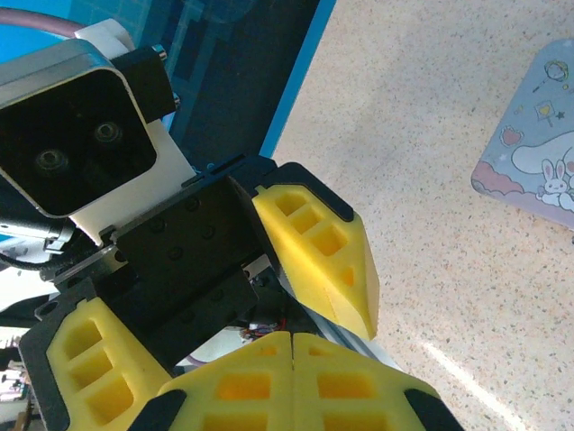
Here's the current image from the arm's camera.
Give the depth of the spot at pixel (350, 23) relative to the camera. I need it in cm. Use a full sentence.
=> From where the picture was taken, the spot at pixel (350, 23) is about 62.5 centimetres away.
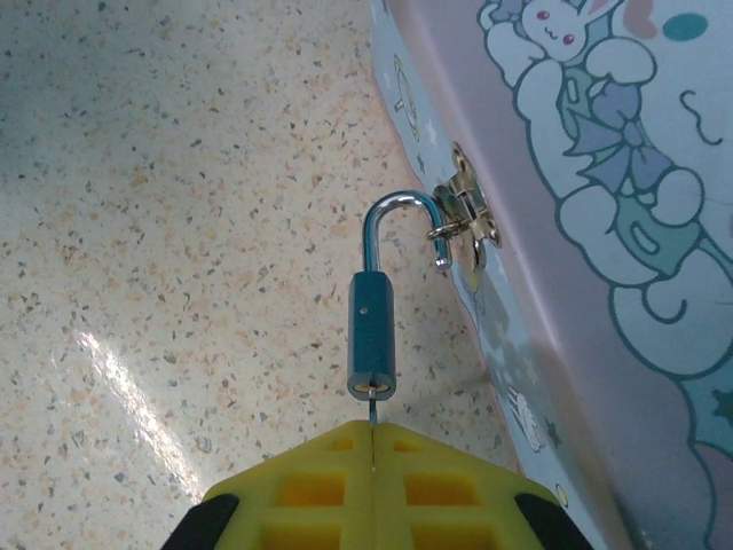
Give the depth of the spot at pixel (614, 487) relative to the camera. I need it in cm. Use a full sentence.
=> From where the picture was taken, the spot at pixel (614, 487) is about 6.7 centimetres away.
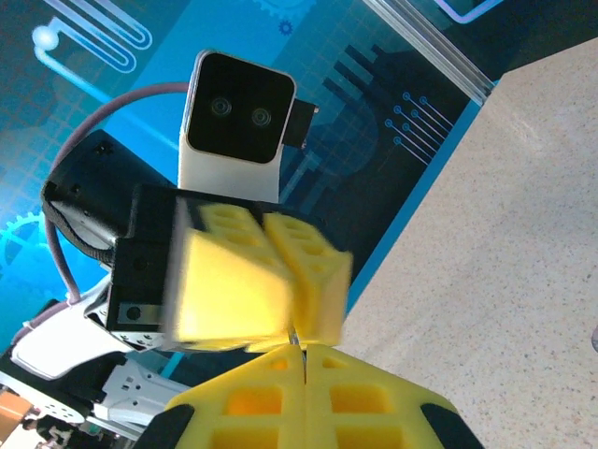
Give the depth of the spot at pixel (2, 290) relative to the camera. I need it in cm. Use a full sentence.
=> From where the picture was taken, the spot at pixel (2, 290) is about 67.3 centimetres away.
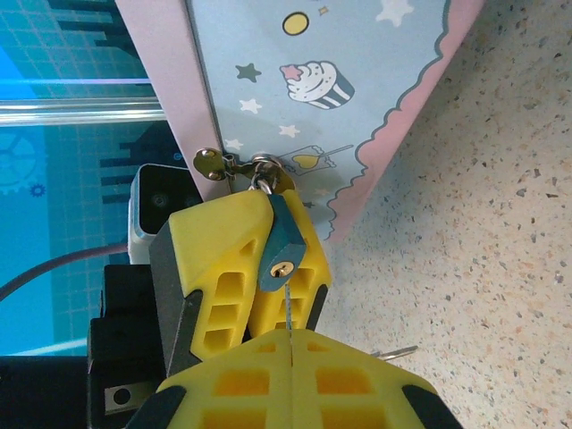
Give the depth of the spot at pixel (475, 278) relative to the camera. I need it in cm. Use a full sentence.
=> From where the picture was taken, the spot at pixel (475, 278) is about 16.5 centimetres away.
